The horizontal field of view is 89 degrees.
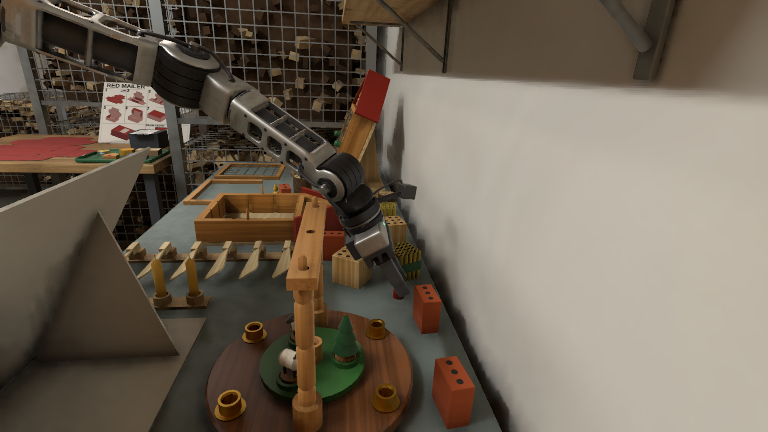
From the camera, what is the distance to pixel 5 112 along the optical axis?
338.9cm

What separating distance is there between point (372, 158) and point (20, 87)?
4550 millimetres

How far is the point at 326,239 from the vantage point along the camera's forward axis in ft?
2.572

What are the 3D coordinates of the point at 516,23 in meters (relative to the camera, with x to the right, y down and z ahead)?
(0.149, -0.216, 0.439)

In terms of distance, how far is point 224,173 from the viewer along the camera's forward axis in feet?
4.626

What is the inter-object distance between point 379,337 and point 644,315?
35.2 centimetres

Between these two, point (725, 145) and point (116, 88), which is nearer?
point (725, 145)

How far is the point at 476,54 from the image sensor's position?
0.563 meters

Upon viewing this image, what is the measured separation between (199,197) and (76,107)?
316.1cm

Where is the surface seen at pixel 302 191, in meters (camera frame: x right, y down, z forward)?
(-0.217, -0.065, 1.043)

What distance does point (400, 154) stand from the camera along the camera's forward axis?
1.220 meters

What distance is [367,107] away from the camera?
1083 millimetres

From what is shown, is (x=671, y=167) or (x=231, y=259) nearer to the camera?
(x=671, y=167)

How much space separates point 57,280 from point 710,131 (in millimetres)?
606

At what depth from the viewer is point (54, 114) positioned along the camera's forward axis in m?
3.099

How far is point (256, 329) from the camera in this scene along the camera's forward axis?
21.37 inches

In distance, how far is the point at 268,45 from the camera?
1.585 m

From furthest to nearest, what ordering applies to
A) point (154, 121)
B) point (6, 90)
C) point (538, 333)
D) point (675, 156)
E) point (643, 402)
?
point (6, 90)
point (154, 121)
point (538, 333)
point (643, 402)
point (675, 156)

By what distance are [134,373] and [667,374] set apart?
0.554 m

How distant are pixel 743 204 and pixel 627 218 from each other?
0.258ft

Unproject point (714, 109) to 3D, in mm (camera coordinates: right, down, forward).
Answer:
(178, -57, 210)

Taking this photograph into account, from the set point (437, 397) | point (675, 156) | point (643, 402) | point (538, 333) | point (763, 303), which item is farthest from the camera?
point (437, 397)

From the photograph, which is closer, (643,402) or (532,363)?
(643,402)
